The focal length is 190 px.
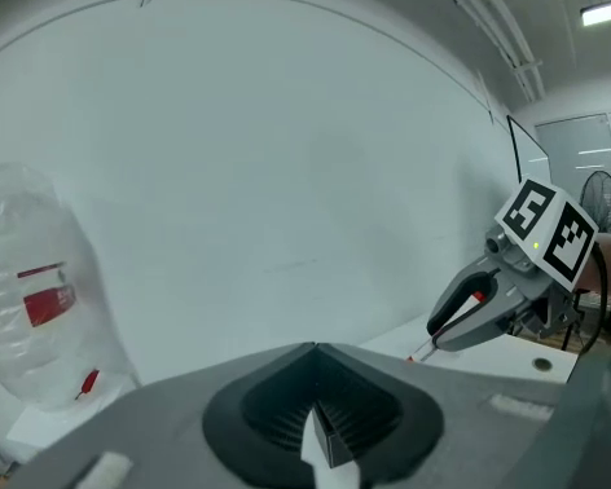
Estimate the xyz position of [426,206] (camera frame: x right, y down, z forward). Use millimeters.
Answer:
(521, -167, 751)

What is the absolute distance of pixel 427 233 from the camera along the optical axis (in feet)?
2.497

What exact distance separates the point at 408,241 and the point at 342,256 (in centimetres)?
31.5

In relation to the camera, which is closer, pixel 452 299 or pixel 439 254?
pixel 452 299

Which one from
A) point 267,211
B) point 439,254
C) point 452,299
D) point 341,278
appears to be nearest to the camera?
point 452,299

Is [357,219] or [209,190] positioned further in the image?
[357,219]

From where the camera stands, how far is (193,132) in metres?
0.423

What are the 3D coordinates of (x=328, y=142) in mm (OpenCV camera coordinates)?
(69, -317, 565)

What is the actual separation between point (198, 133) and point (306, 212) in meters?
0.358

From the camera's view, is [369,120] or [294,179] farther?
[369,120]

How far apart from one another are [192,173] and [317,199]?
1.132 feet

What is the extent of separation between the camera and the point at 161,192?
40.7cm

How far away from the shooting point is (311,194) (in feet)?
1.822

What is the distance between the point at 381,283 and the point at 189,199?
0.653 m

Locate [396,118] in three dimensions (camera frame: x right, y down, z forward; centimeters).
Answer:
(36.9, -52.0, 67.2)

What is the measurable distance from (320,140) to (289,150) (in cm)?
11.0

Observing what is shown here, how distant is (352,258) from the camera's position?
616mm

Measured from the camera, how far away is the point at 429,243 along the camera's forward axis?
0.766m

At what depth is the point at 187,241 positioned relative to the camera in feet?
1.438

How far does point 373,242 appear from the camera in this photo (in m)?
0.647

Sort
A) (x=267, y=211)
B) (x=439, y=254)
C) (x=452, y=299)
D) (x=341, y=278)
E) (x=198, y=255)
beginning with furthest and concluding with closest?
(x=439, y=254)
(x=341, y=278)
(x=267, y=211)
(x=198, y=255)
(x=452, y=299)

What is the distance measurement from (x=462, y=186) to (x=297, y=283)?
1043 millimetres

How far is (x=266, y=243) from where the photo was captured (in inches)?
20.22
